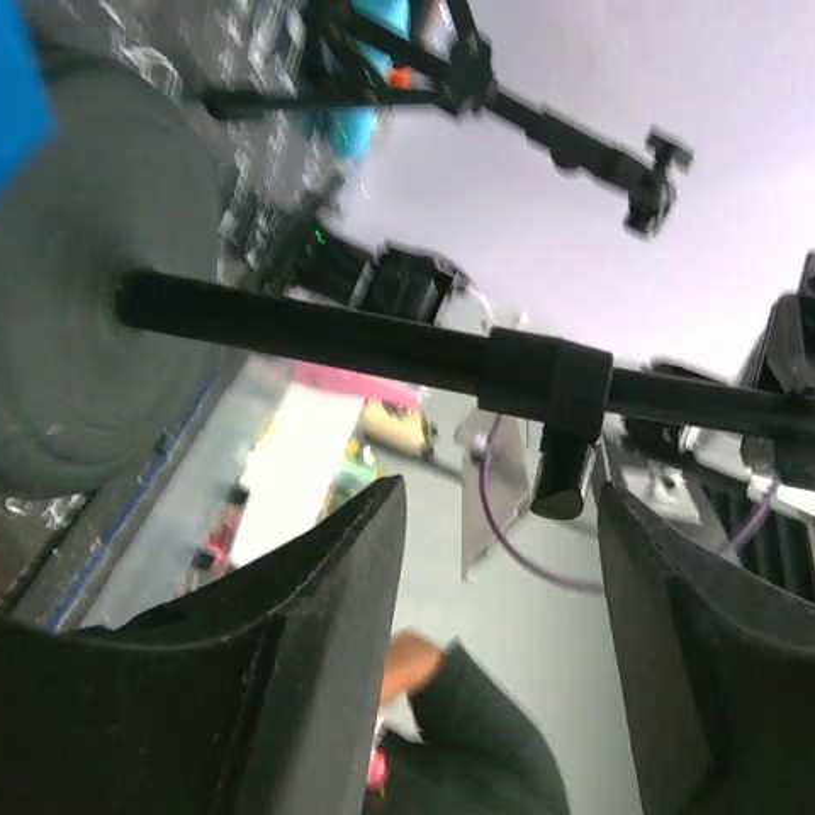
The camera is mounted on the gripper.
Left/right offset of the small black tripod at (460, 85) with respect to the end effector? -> 0.8in to the left.
